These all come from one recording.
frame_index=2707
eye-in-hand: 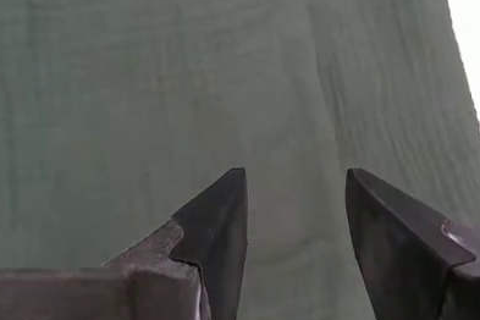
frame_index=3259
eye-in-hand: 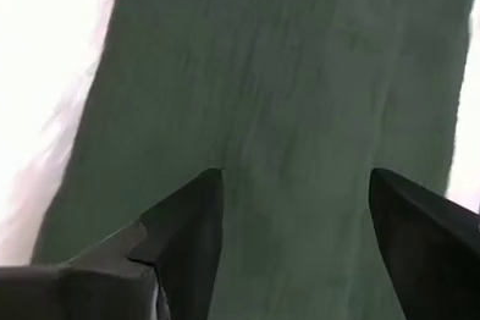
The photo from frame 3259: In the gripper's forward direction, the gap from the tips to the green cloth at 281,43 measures 12.5 cm.
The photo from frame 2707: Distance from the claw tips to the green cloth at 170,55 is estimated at 10.2 cm.
